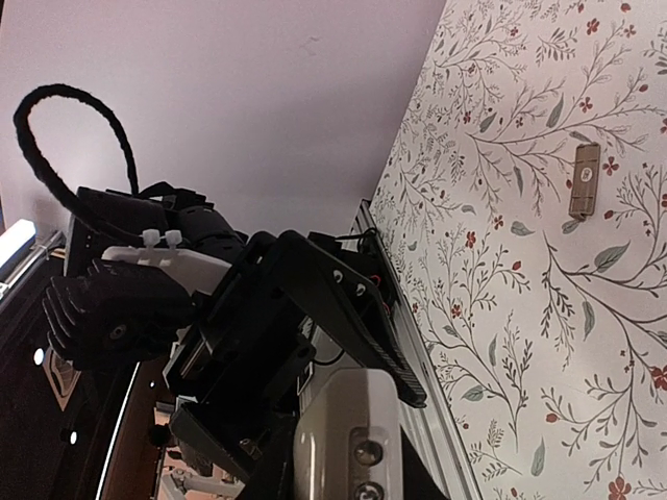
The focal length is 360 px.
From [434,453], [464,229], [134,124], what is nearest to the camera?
[434,453]

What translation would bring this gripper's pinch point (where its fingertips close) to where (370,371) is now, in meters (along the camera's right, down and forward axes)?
(0.006, -0.028, -0.023)

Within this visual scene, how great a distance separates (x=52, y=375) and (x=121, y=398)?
1717 mm

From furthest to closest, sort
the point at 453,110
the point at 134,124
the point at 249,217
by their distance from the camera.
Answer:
the point at 249,217
the point at 134,124
the point at 453,110

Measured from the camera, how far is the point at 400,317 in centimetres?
47.9

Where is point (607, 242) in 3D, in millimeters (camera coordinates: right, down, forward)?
(185, -4, 193)

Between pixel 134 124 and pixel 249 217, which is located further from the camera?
pixel 249 217

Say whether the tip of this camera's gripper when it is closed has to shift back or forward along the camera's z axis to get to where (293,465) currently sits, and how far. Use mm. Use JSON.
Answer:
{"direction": "back", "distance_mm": 27}

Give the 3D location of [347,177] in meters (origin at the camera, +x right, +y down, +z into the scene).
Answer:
(0.026, -0.150, 0.740)

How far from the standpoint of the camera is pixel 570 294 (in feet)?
0.716

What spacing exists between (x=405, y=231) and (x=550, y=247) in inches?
11.21

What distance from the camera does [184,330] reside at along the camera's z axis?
0.164m

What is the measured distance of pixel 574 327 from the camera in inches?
8.17

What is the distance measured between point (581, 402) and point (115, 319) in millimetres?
263

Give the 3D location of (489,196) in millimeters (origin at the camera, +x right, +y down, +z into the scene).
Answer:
(158, -54, 340)

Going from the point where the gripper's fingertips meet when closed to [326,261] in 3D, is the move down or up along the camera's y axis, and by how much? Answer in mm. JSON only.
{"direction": "up", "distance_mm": 47}

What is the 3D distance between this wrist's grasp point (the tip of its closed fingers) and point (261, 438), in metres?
0.096

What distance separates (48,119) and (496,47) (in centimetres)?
85.1

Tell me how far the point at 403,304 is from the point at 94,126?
2.286ft

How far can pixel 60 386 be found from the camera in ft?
9.570

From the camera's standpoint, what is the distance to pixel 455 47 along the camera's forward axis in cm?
46.0

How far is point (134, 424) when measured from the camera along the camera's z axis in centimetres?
409.9

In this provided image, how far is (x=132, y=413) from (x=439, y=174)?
17.738 feet

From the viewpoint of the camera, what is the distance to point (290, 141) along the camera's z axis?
0.683 m

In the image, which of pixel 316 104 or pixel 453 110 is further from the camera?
pixel 316 104

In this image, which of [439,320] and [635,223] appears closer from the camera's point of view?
[635,223]

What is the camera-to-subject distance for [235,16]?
53.9cm
